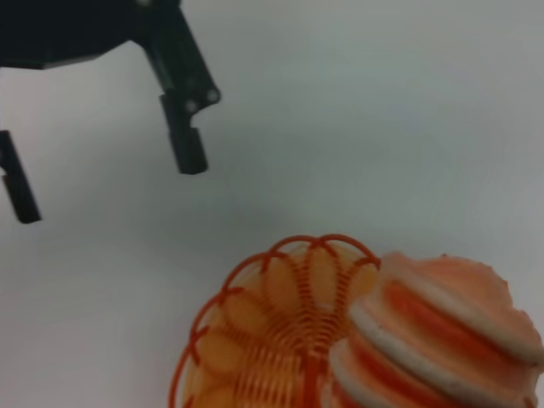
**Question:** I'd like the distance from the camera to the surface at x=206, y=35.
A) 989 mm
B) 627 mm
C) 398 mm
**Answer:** C) 398 mm

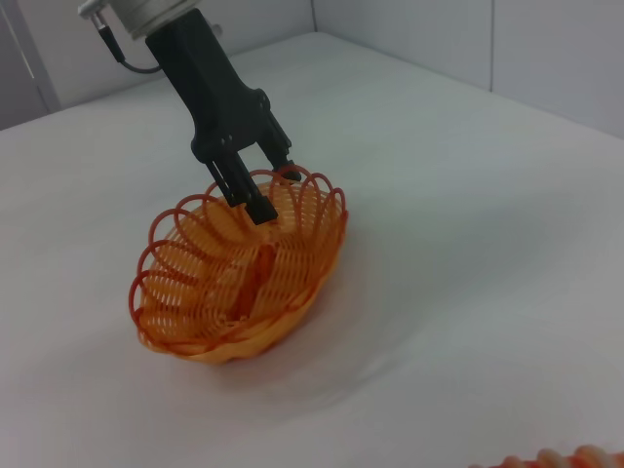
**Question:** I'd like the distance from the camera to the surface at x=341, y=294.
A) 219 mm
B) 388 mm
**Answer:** B) 388 mm

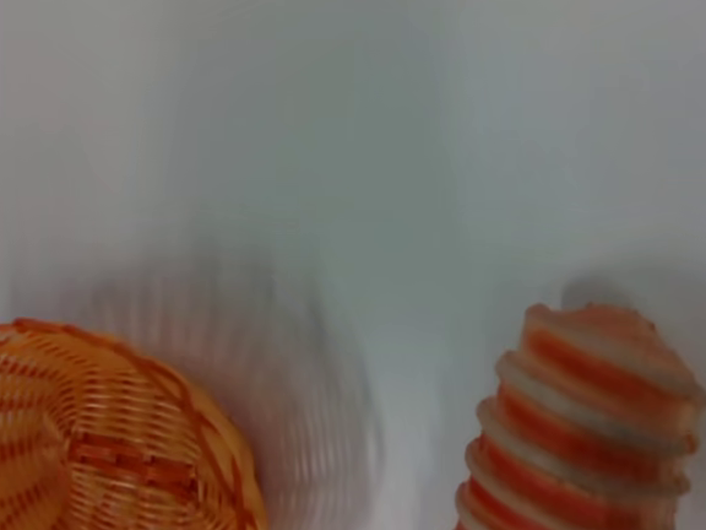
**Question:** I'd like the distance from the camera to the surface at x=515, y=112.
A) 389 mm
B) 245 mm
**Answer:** B) 245 mm

